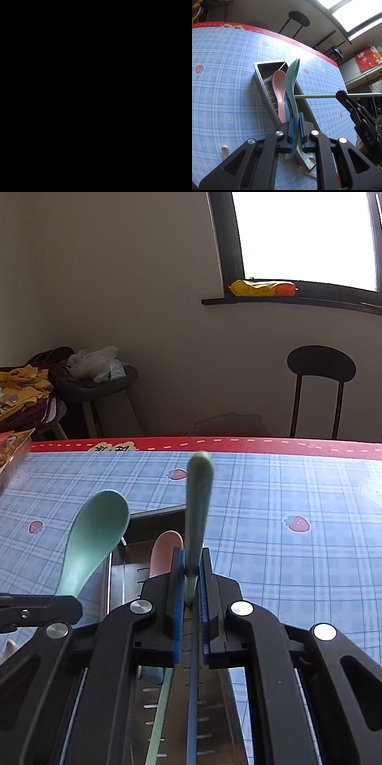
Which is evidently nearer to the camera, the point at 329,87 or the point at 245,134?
the point at 245,134

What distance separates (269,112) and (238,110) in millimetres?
71

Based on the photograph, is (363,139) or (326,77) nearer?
(363,139)

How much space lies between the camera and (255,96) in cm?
20.1

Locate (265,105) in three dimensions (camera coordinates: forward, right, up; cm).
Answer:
(20.2, -4.9, -2.4)

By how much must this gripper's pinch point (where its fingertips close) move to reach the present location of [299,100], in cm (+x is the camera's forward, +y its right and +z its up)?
(10.4, 2.0, 2.0)

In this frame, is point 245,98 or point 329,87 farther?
point 329,87

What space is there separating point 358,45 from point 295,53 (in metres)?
1.774

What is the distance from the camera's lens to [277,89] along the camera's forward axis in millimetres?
213

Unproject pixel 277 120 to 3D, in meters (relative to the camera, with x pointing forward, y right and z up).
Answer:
(0.168, -0.018, -0.049)

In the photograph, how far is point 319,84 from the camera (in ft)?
1.157

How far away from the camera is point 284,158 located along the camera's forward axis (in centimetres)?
17.7

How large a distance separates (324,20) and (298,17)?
445 millimetres

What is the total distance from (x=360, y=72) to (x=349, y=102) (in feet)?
5.758

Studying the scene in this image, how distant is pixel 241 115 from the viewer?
6.69 inches

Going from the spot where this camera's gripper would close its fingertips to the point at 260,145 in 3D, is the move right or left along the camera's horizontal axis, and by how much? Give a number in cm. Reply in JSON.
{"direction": "left", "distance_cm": 3.8}

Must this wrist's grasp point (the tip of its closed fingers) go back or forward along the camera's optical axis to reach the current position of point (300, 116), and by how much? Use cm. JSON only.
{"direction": "back", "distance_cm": 2.0}

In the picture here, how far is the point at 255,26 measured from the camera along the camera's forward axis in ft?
2.459

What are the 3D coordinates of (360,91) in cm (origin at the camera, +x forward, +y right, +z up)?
(170.4, 181.7, 8.5)

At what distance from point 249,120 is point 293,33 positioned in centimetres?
120.0

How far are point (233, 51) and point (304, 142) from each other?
26.4cm

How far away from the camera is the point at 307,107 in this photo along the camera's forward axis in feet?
0.725

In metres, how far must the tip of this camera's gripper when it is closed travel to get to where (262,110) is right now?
0.097

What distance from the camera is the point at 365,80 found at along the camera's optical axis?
52.52 inches

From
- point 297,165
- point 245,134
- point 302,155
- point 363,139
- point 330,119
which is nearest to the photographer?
point 363,139

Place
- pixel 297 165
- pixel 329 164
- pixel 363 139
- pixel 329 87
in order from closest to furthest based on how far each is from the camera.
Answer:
pixel 329 164 → pixel 363 139 → pixel 297 165 → pixel 329 87

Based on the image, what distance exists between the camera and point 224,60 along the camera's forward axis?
0.178 meters
